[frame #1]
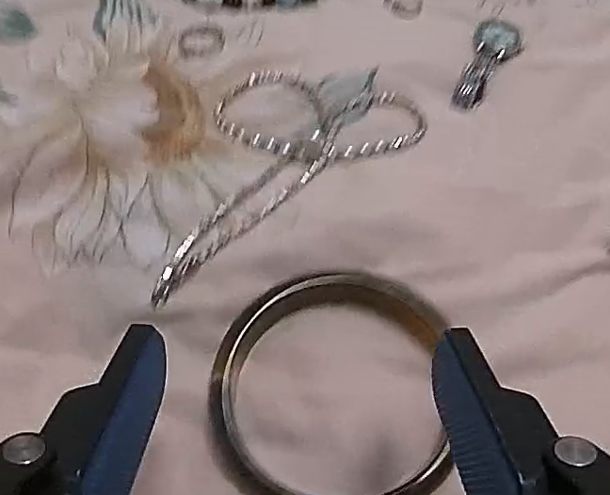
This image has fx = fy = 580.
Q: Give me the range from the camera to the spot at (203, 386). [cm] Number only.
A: 16.3
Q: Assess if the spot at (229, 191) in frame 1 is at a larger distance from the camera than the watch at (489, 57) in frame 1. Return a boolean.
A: False
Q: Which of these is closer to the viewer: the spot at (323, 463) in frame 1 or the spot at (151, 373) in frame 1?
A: spot at (151, 373) in frame 1
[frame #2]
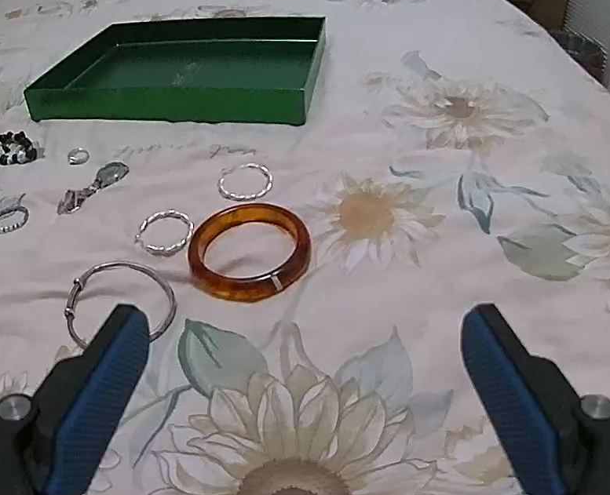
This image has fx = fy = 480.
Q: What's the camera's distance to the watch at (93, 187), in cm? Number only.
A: 35.6
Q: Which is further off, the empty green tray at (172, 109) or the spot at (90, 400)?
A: empty green tray at (172, 109)
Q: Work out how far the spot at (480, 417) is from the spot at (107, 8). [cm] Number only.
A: 86.7
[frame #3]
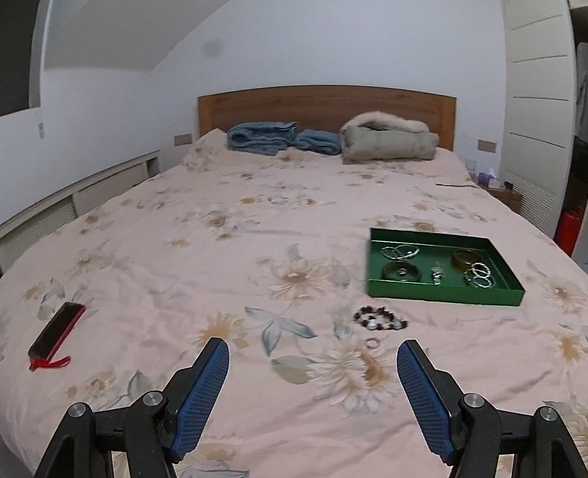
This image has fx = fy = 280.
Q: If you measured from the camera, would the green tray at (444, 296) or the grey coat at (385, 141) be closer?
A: green tray
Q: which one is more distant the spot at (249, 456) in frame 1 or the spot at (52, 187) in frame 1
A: spot at (52, 187) in frame 1
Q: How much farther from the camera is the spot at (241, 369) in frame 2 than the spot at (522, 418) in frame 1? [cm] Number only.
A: 15.5
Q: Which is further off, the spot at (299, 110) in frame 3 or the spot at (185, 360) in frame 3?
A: spot at (299, 110) in frame 3
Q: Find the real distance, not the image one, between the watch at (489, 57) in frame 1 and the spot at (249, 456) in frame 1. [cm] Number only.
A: 20.1
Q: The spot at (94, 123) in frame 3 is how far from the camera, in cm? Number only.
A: 139.3
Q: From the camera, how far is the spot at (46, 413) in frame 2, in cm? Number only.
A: 7.3
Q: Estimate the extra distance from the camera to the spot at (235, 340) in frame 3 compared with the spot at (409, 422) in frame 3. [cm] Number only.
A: 12.4
